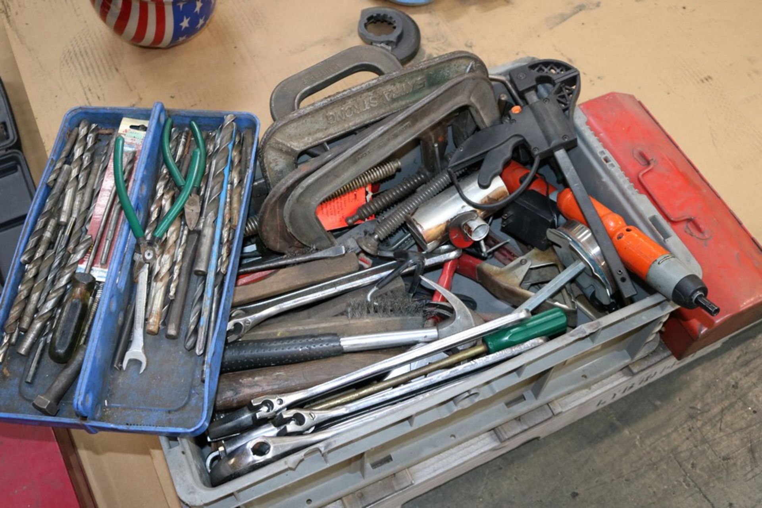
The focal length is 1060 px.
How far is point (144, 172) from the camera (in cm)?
114.9
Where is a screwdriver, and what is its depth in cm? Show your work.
Position in the image: (487, 345)
Edges: (311, 406), (564, 317)
Span in pixels = √((564 - 311)² + (406 - 317)²) = 268 px
Physical span ≈ 28.8 cm
Distance = focal length × physical span / span in pixels = 1060 × 28.8 / 268 = 113.9 cm
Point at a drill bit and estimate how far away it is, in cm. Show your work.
Position in the image: (214, 245)
Edges: (200, 355), (230, 115)
Span in pixels = √((230 - 200)² + (355 - 115)²) = 242 px
Physical span ≈ 25.3 cm
Distance = focal length × physical span / span in pixels = 1060 × 25.3 / 242 = 110.8 cm
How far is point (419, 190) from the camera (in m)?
1.24
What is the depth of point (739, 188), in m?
1.42
